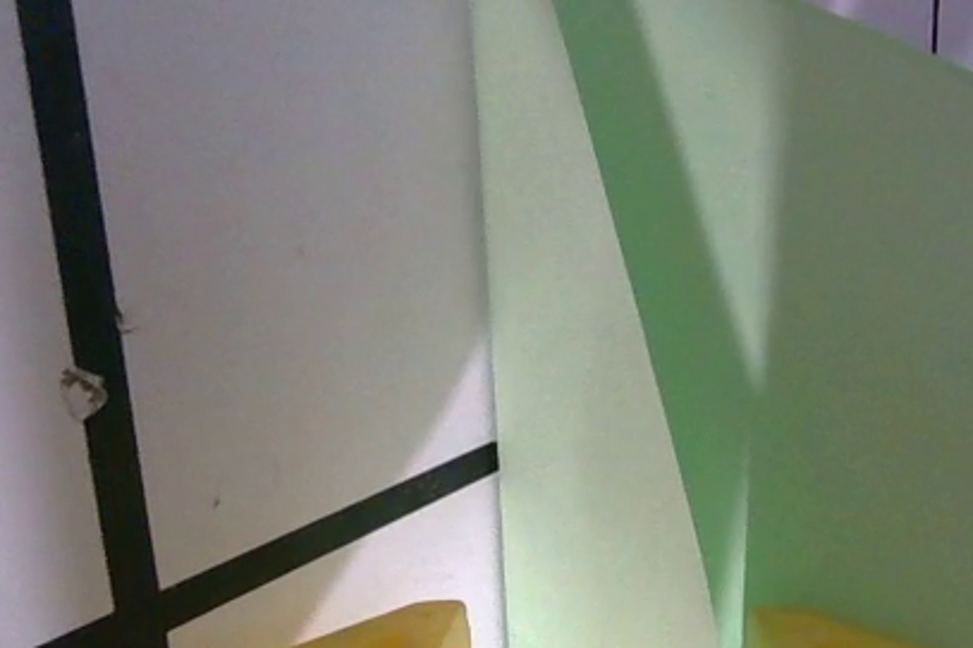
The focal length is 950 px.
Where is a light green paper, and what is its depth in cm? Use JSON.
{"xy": [964, 331], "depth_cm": 7.5}
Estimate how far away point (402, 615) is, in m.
0.086
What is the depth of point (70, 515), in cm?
7.4
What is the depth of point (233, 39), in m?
0.081
